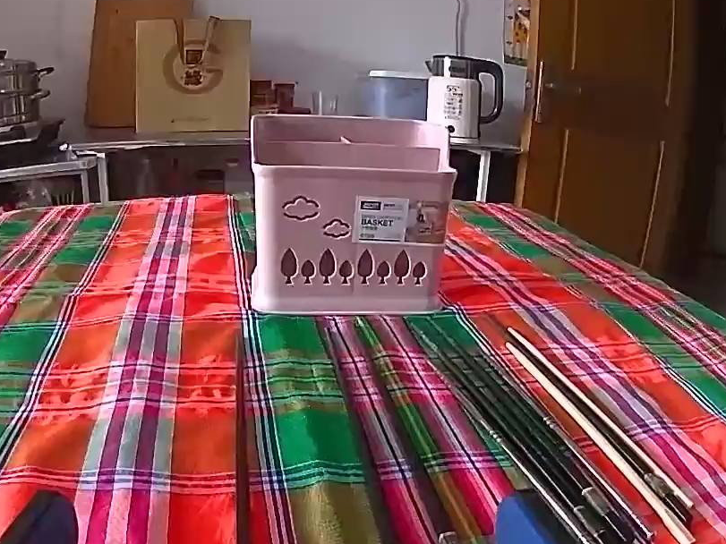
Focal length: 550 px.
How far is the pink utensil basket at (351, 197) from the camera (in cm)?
40.1
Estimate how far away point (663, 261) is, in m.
1.76
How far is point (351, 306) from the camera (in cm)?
41.2
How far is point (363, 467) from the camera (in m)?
0.25
